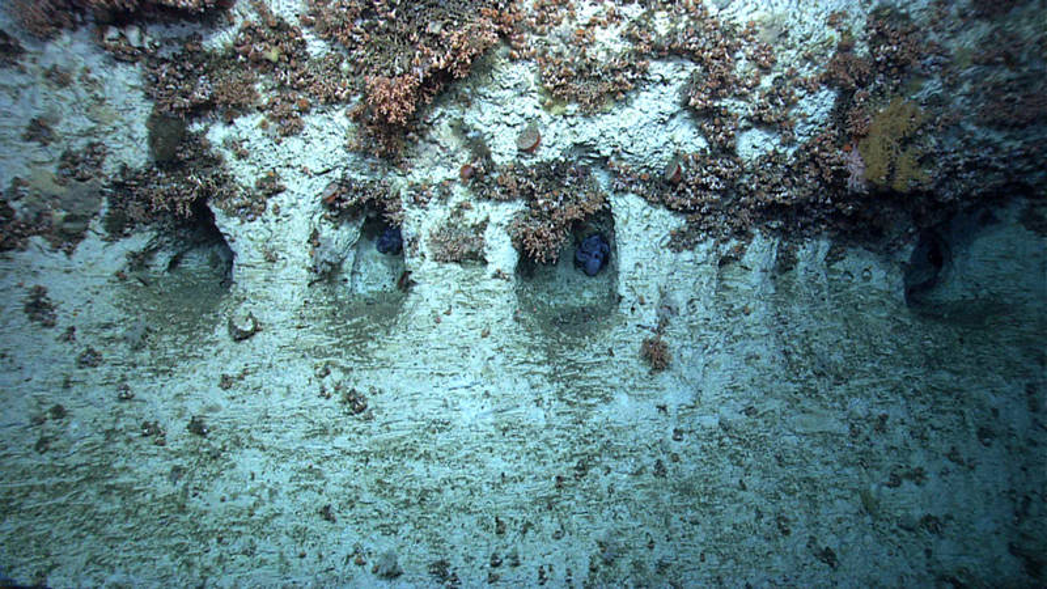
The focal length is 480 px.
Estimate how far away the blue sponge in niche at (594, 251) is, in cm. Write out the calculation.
Opposite edges: (593, 232), (593, 276)
Actual size ≈ 27.2 cm
Size in pixels = 276 - 232 = 44 px
Depth = focal length · actual size / size in pixels = 480 · 27.2 / 44 = 296.7 cm
